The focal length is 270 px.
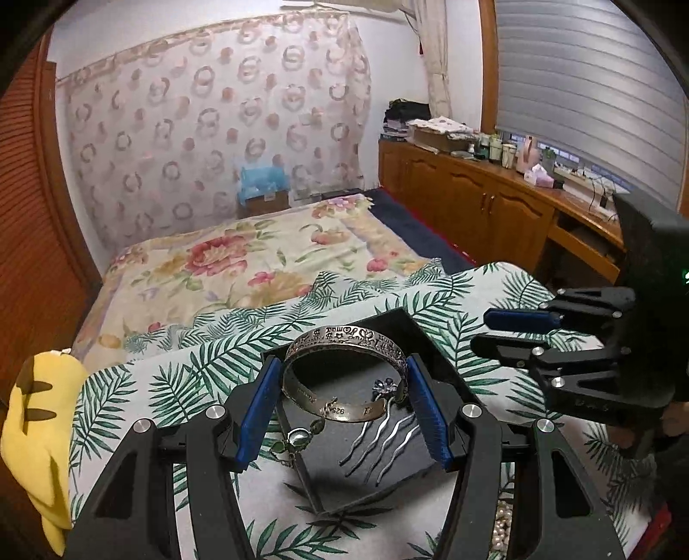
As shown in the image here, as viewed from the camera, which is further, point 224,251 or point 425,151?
point 425,151

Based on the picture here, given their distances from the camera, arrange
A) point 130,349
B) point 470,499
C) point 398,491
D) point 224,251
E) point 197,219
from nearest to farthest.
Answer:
point 470,499 → point 398,491 → point 130,349 → point 224,251 → point 197,219

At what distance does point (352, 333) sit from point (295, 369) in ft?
0.39

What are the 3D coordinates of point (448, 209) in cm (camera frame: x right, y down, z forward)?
(66.3, -53.2, 153.6)

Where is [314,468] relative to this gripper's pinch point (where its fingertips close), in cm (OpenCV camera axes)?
(-2.3, 10.1, 4.2)

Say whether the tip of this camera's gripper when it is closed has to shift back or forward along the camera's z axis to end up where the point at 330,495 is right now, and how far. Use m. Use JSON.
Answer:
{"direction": "forward", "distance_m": 0.025}

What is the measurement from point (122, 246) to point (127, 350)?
1.55 metres

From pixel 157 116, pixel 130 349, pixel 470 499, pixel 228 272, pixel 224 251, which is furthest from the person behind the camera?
pixel 157 116

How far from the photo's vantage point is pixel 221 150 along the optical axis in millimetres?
1516

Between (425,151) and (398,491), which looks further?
(425,151)

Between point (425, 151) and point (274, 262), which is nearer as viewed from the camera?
point (274, 262)

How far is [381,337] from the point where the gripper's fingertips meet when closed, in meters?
0.03

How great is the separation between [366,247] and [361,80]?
61.62 inches

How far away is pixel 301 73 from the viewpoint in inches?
54.35

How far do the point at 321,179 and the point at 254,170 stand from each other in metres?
0.53

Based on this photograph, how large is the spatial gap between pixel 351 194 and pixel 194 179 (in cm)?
119.9

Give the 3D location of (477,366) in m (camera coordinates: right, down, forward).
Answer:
(0.137, 0.076, 0.242)

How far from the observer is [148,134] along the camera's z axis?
1.17m

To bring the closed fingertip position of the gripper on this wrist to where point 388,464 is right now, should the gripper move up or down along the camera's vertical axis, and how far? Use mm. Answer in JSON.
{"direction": "down", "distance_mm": 98}

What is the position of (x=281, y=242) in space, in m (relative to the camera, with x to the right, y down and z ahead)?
(-0.252, -0.204, 1.038)

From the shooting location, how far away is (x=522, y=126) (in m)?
1.18

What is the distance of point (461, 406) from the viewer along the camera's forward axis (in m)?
0.08

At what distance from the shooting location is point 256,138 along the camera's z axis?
1.58 metres

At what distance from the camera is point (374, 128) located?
186.4 centimetres

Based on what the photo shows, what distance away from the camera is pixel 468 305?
0.31 m

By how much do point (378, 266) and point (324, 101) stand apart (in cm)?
151.0

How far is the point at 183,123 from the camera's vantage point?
49.73 inches
